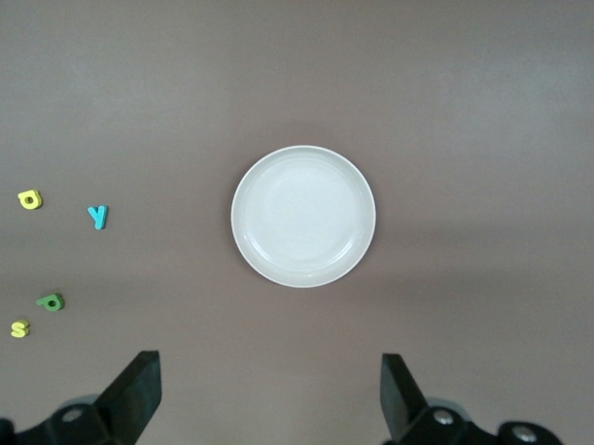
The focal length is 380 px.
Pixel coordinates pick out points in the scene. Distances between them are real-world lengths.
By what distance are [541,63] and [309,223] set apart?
0.383m

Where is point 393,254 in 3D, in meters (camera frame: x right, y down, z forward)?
(0.141, 0.047, 0.553)

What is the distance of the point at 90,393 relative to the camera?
590 millimetres

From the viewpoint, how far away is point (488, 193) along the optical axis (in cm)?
53.8

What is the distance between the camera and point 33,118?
1.660 ft

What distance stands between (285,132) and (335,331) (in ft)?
1.005

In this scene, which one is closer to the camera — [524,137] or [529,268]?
[524,137]

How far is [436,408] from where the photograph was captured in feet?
0.355

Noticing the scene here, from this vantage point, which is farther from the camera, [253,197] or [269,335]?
[269,335]

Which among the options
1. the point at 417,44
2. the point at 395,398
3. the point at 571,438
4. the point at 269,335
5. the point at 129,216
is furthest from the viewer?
the point at 571,438

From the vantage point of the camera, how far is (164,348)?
576 millimetres

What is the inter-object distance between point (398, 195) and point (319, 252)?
13.8cm

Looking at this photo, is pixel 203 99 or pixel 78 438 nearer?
pixel 78 438

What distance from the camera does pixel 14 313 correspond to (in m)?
0.560

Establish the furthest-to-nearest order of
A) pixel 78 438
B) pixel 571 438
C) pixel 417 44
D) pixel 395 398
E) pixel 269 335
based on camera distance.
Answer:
pixel 571 438 → pixel 269 335 → pixel 417 44 → pixel 395 398 → pixel 78 438

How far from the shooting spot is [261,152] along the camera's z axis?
20.51 inches

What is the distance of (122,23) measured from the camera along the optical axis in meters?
0.486

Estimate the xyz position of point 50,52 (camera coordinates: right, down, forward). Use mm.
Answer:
(-323, -222, 491)

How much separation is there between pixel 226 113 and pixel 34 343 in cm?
45.6

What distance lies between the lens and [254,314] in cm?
56.8

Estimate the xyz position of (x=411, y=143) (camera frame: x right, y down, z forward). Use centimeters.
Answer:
(16.0, -11.0, 52.2)

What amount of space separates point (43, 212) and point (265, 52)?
0.383 metres

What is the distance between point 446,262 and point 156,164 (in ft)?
1.451
